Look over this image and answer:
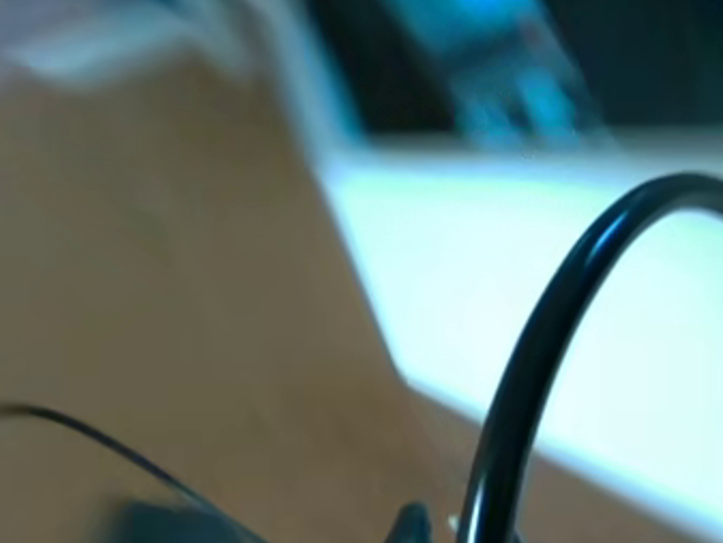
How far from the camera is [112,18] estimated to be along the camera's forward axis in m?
0.916

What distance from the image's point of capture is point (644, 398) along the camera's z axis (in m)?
0.638

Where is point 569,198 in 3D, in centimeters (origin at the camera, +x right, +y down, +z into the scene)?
(19.7, -6.9, 64.5)

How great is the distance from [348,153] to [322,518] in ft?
1.679

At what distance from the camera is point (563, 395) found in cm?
75.2

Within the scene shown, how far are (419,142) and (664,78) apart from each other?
377mm

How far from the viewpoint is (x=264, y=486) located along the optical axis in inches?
41.23

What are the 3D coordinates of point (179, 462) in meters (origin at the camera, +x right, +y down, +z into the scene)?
(-0.257, 0.273, 1.011)

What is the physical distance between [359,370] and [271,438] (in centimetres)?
17.0

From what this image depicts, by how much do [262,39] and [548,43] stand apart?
1.605 feet

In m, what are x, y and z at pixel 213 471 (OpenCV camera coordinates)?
(-0.214, 0.293, 1.030)

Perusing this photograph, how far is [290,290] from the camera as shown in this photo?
104.2 cm

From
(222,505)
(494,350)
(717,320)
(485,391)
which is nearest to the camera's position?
(717,320)

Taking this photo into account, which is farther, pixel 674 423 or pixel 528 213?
pixel 528 213

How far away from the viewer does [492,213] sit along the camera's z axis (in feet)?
2.462

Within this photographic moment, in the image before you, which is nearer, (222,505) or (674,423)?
(674,423)

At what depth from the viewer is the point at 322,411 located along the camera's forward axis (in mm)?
1085

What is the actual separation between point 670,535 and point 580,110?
1.481ft

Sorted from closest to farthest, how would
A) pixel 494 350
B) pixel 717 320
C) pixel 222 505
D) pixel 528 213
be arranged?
pixel 717 320 → pixel 528 213 → pixel 494 350 → pixel 222 505

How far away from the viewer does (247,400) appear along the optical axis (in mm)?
1039

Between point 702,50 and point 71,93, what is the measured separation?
2.385 feet

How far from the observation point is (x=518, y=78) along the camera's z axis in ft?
2.204

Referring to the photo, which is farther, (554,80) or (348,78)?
(348,78)
